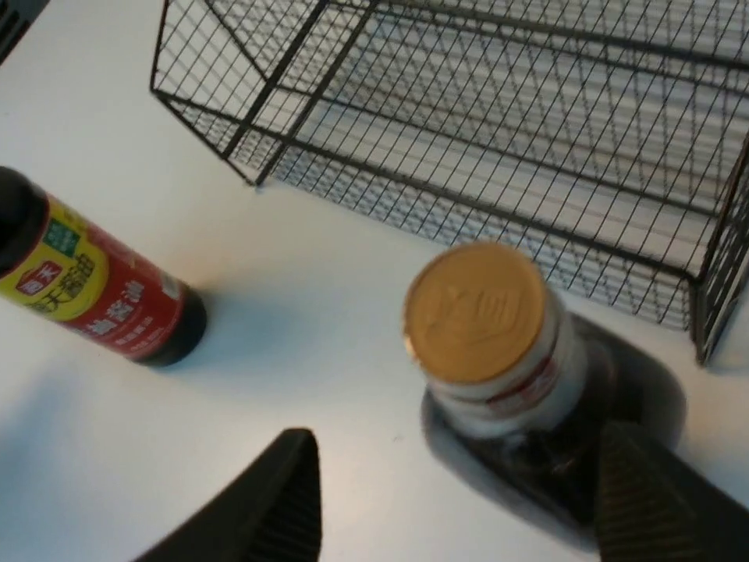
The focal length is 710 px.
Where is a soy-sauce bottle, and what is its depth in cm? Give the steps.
Position in the image: (11, 240)
Endpoints: (30, 310), (75, 212)
Size in the image = √((75 - 30)² + (310 - 212)²) = 108 px
Real size ≈ 5.9 cm
Depth = focal length · real size / size in the image = 710 · 5.9 / 108 = 38.8 cm
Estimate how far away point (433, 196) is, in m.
0.450
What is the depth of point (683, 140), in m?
0.452
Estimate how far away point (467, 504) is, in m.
0.400
